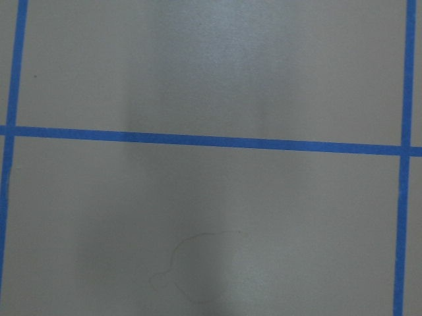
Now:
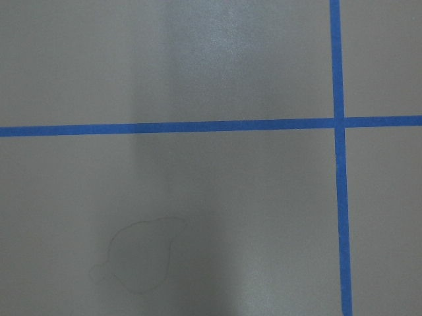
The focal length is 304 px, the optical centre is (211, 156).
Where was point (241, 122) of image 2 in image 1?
[311, 143]
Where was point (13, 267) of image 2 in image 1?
[74, 269]
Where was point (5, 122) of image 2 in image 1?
[74, 123]
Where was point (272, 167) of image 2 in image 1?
[337, 189]
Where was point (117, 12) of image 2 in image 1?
[195, 22]
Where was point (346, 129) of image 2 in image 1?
[411, 158]
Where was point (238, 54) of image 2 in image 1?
[312, 76]
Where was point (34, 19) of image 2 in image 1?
[109, 21]
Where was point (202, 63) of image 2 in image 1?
[276, 81]
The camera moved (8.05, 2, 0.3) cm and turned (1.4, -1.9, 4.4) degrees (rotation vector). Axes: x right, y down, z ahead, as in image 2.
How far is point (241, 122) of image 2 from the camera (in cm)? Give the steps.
Match in image 1: (311, 143)
Lens distortion: small
Without the rotation = (311, 143) rotated by (-1.4, 1.9, -4.4) degrees = (321, 142)
Disparity in x = 321 - 241 = 80 px
Pixels from centre = 321 - 211 = 110 px
Depth = (focal length * move right - pixels from centre * move ahead) / disparity = (304 * 8.05 - 110 * 0.3) / 80 = (2447.2 - 33) / 80 = 2414.2 / 80 = 30.2 cm
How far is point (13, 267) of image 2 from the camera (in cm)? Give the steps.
Match in image 1: (74, 269)
Lens distortion: small
Without the rotation = (74, 269) rotated by (-1.4, 1.9, -4.4) degrees = (94, 286)
Disparity in x = 94 - 13 = 81 px
Pixels from centre = 94 - 211 = -117 px
Depth = (focal length * move right - pixels from centre * move ahead) / disparity = (304 * 8.05 - (-117) * 0.3) / 81 = (2447.2 - (-35.1)) / 81 = 2482.3 / 81 = 30.6 cm
